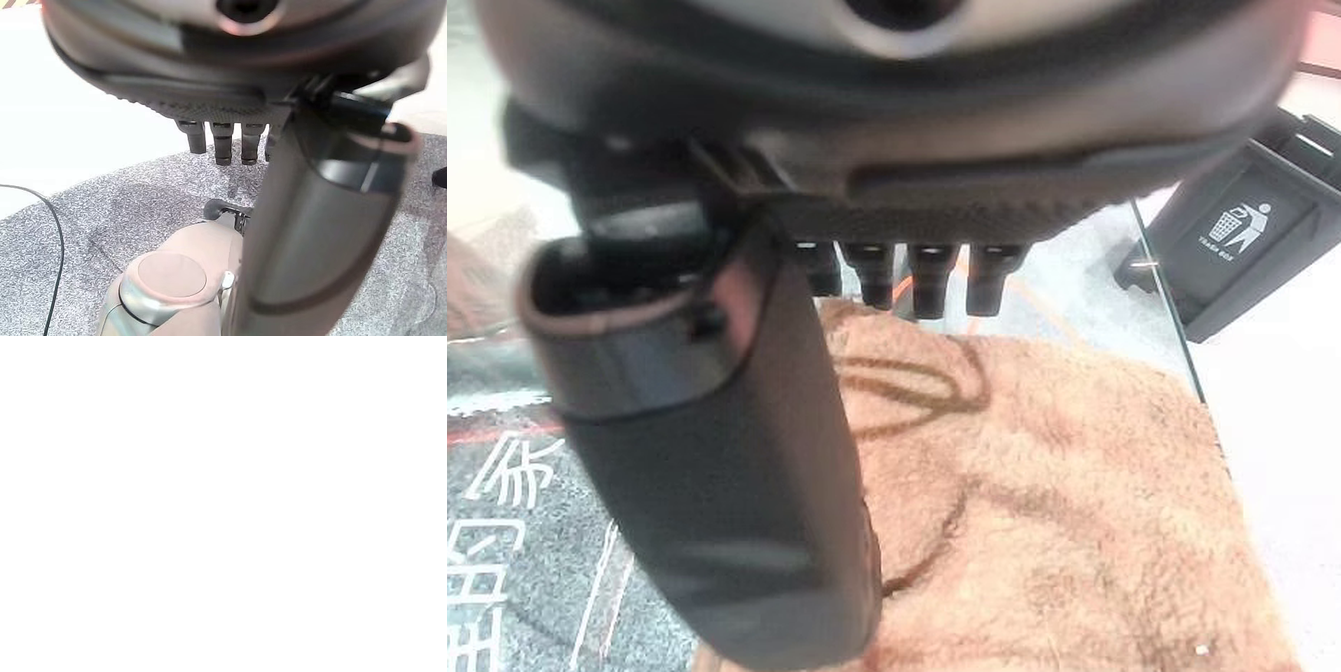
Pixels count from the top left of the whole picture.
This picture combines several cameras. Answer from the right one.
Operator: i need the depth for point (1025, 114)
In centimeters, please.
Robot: approximately 4.4 cm
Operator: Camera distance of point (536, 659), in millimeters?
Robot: approximately 125 mm
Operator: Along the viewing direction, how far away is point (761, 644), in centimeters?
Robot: approximately 7.5 cm
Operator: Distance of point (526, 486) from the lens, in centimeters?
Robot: approximately 14.9 cm
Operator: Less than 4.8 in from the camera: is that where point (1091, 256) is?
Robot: no
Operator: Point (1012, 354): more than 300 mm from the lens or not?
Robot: no
